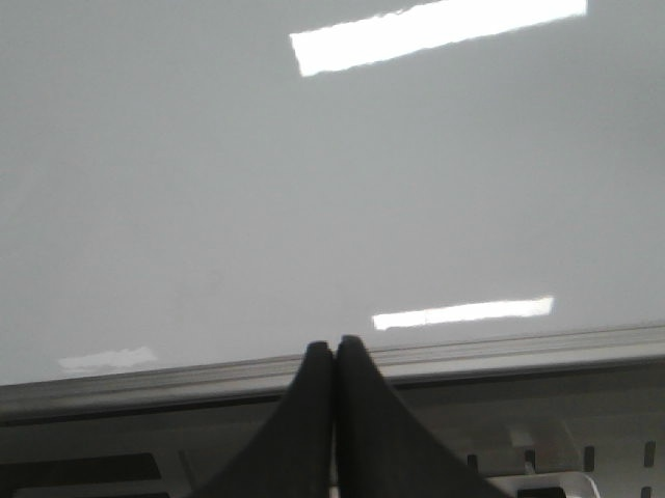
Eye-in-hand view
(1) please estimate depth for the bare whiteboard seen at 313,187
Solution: approximately 12.5 in
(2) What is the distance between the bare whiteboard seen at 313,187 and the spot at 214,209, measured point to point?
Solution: approximately 2.6 in
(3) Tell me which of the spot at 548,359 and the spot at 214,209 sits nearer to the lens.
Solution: the spot at 548,359
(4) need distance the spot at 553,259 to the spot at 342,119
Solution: approximately 5.9 in
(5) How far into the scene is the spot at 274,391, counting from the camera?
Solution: approximately 11.7 in
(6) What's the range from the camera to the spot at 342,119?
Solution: approximately 12.6 in
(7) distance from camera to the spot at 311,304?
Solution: approximately 12.1 in
